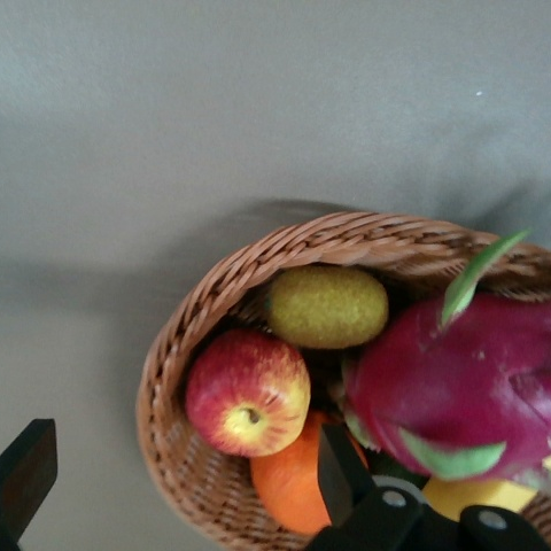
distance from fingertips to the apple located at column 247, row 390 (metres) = 0.073
